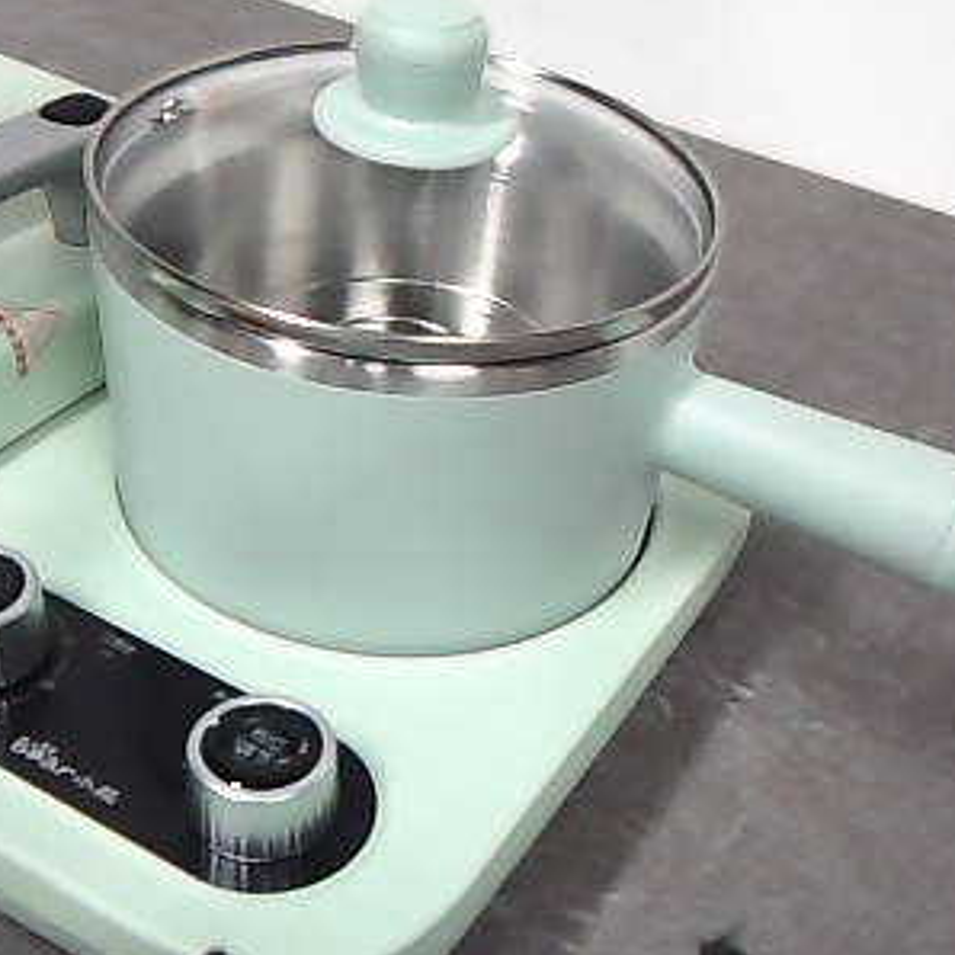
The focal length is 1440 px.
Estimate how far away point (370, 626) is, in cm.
35.9
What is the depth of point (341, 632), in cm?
36.1
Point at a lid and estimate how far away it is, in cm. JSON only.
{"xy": [434, 155], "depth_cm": 33.7}
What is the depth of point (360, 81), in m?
0.341
